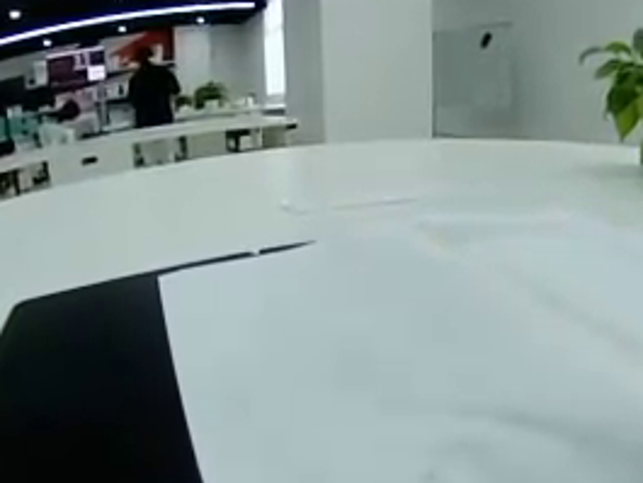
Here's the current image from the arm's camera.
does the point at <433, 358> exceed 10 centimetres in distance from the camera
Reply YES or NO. YES
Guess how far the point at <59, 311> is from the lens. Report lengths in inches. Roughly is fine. about 12 inches
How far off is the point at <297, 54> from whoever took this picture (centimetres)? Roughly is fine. about 300 centimetres
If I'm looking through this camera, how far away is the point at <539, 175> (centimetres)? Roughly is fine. about 72 centimetres
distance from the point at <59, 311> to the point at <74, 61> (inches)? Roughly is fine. about 198 inches
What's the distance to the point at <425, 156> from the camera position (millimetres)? about 898 millimetres
